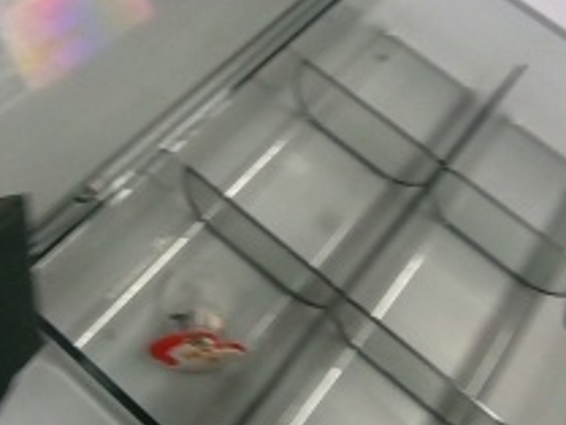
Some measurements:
Q: Say how far the point at [331, 112] is from the point at [220, 288]. Answer in centimeters. Tell me briefly.
A: About 8.0 cm, straight-line.
Q: Say how far the point at [47, 158] is from the point at [299, 288]. Answer in centimeters. Tell me briefly.
A: About 9.4 cm, straight-line.
Q: Say how far the point at [513, 125] is from the point at [456, 301]. Answer in centimeters. Tell me briefly.
A: About 8.2 cm, straight-line.
Q: Order the point at [513, 125] and the point at [456, 301] by distance to the camera: which is closest? Tell me briefly.
A: The point at [456, 301].
Q: Depth ordering question: the point at [47, 158] in front of the point at [459, 58] relative to the camera? (yes/no)
A: yes
Q: Which is further into the scene, the point at [331, 112] or the point at [299, 288]? Answer in a sentence.
A: That would be the point at [331, 112].
